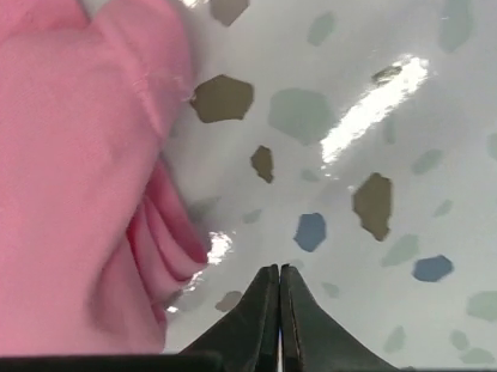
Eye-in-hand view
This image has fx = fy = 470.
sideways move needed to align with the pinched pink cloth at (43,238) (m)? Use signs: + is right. -0.082
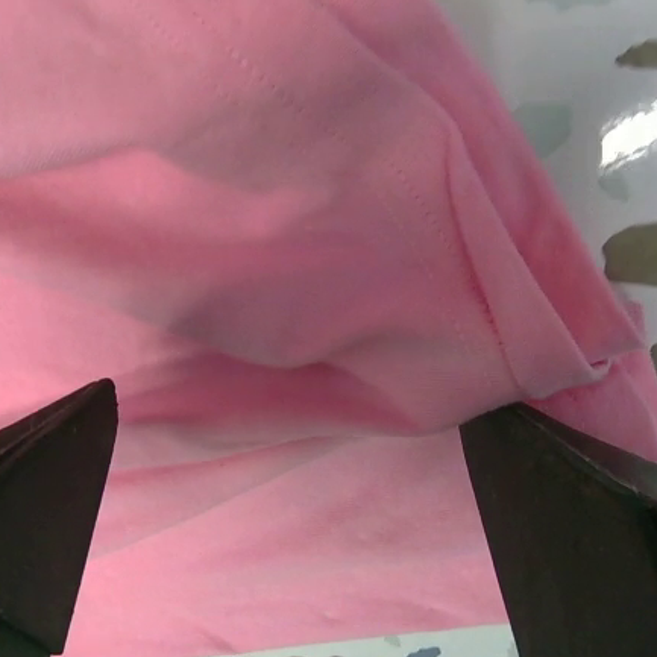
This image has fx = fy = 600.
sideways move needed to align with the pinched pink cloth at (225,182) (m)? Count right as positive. -0.014
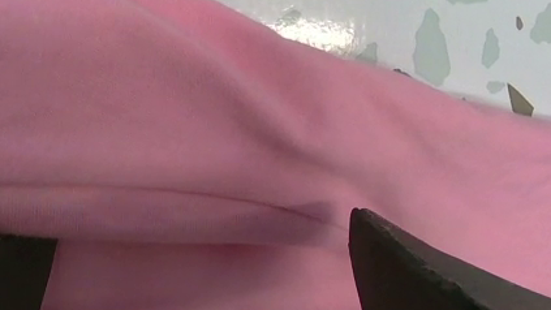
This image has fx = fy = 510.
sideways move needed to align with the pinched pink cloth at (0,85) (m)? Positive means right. -0.050
